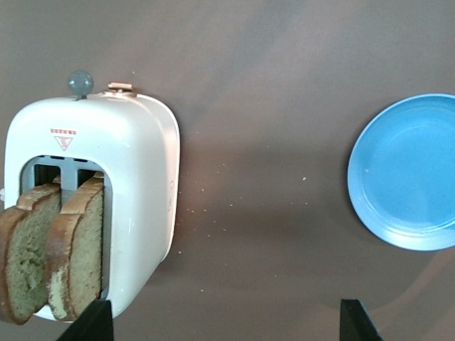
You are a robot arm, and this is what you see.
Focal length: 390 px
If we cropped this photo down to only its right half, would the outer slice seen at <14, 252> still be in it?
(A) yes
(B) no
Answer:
B
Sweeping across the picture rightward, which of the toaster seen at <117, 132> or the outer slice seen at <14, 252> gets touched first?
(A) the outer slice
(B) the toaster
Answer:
A
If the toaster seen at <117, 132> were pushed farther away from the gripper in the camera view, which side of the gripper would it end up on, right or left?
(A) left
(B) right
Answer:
A
